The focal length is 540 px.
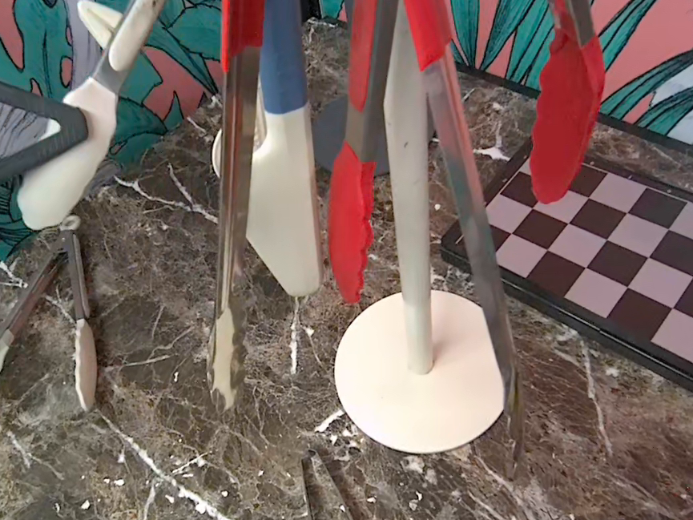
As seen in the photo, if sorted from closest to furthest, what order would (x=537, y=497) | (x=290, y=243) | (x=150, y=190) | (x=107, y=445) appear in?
(x=290, y=243) → (x=537, y=497) → (x=107, y=445) → (x=150, y=190)

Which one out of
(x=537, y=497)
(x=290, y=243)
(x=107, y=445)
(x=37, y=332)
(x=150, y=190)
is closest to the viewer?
(x=290, y=243)

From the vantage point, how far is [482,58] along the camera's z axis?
68.8 centimetres

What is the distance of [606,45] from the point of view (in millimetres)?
582

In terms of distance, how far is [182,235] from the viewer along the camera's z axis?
571 mm

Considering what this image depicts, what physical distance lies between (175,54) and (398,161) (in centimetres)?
54.1

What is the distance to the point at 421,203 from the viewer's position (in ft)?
0.98

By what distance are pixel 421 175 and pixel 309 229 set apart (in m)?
0.07

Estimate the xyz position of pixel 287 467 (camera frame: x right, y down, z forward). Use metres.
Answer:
(-0.047, 0.151, 0.399)

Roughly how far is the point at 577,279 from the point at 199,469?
32.6 cm

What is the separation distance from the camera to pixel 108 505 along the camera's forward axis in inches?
15.62

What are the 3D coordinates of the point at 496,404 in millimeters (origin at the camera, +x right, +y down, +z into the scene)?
(110, 103, 406)

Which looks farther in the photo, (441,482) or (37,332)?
(37,332)

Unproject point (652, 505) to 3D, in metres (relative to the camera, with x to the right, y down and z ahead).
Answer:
(0.198, 0.151, 0.354)

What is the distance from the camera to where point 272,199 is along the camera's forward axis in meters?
0.24

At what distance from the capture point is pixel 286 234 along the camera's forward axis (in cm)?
25.6

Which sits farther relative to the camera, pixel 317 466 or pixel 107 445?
pixel 107 445

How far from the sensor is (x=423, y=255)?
32.8cm

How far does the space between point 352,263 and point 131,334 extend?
13.02 inches

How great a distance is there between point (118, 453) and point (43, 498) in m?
0.07

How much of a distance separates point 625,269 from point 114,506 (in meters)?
0.43

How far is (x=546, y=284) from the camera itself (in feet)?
1.43
